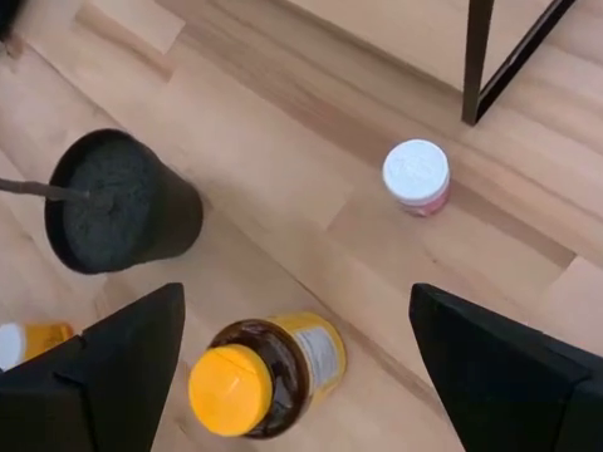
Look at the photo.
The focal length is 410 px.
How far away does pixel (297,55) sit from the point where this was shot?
0.384 m.
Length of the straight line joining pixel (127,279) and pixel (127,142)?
0.163 m.
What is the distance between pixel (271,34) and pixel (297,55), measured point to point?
0.038 m.
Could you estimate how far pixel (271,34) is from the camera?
0.397 m.
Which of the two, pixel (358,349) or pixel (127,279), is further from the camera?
Pixel (127,279).
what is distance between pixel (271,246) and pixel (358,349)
0.114 m.
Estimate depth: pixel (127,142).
0.324 m.
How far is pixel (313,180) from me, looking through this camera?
0.363 m.
